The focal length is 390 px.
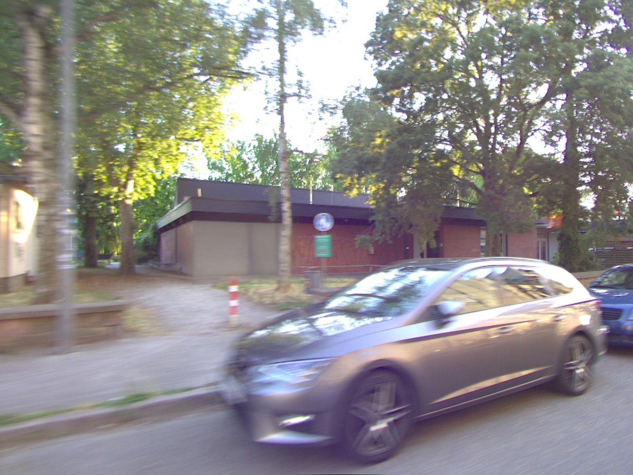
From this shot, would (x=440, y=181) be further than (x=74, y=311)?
Yes

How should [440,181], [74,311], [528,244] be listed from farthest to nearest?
[528,244] → [440,181] → [74,311]

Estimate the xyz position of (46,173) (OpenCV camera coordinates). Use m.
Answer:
(-4.66, -1.05, 7.10)

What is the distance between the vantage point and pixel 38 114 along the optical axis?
6.95 m

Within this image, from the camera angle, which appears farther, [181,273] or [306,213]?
[306,213]

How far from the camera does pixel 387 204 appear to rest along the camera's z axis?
1722cm

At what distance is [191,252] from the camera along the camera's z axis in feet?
66.4

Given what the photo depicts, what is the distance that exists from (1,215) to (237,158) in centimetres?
4024

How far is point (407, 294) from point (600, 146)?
9.99m

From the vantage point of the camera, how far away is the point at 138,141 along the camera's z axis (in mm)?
19412

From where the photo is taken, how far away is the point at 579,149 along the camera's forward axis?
13.6 meters

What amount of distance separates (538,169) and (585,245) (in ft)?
29.0

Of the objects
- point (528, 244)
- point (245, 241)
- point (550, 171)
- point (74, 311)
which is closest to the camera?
point (74, 311)

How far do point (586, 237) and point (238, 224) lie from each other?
59.1 feet

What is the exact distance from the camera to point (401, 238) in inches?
1020

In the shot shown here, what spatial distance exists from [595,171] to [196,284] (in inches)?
581

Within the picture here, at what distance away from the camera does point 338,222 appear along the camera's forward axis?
2375cm

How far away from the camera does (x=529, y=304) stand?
148 inches

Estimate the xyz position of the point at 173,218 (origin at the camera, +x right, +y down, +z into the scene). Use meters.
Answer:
(-9.01, -1.17, 25.44)

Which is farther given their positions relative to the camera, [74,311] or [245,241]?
[245,241]

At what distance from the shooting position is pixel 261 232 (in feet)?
71.7

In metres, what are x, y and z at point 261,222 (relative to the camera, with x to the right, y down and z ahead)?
(-2.98, -0.79, 21.76)

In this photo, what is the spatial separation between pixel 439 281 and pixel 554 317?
1563mm
